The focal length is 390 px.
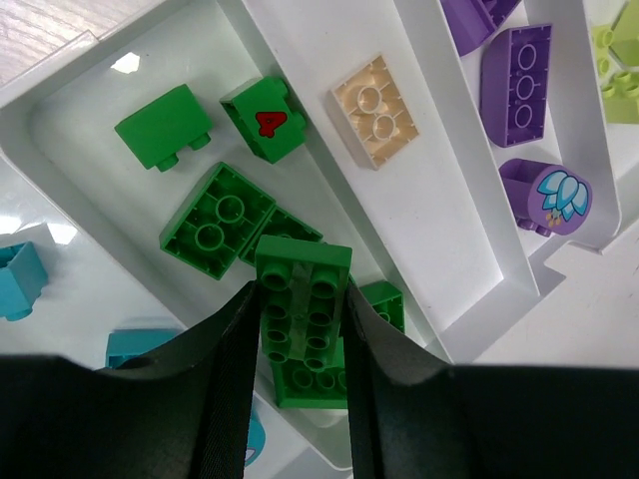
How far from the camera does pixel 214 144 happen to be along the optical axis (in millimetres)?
187

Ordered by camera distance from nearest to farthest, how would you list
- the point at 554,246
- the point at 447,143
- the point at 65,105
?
the point at 65,105 < the point at 447,143 < the point at 554,246

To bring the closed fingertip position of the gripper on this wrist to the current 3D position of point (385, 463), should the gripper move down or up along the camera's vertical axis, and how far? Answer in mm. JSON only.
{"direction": "down", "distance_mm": 22}

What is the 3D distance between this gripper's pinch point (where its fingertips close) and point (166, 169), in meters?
0.074

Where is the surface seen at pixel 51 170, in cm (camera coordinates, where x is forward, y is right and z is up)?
(15.8, -10.9, 2.9)

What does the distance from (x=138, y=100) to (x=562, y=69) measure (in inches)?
9.55

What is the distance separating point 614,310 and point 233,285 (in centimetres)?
38.4

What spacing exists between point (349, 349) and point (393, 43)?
0.552 ft

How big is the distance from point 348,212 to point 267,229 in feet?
0.181

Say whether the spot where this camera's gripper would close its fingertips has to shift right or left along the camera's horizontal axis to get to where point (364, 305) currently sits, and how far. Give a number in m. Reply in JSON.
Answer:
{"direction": "right", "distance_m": 0.020}

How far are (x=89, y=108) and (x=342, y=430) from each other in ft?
0.812

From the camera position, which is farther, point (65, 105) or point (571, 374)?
point (65, 105)

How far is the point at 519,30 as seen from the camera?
0.207 meters

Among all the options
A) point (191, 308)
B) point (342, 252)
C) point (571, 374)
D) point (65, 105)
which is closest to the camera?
point (571, 374)

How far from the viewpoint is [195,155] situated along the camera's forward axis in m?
0.185

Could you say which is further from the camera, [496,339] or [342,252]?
[496,339]

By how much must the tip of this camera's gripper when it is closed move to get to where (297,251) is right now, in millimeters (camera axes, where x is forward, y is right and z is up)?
(-20, -1, 14)

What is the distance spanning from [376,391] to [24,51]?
0.182m

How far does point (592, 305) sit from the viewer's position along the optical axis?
1.201 feet

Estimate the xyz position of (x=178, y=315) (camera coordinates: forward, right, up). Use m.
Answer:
(0.178, -0.064, -0.034)

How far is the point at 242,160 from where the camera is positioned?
0.195 m

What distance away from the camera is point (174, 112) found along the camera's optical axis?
14.9 centimetres

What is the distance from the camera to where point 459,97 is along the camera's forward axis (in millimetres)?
207

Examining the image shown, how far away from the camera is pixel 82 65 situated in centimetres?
14.2

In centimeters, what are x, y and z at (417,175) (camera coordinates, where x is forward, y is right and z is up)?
(23.9, 6.1, 4.1)

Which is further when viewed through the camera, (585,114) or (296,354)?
(585,114)

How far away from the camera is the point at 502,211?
0.804ft
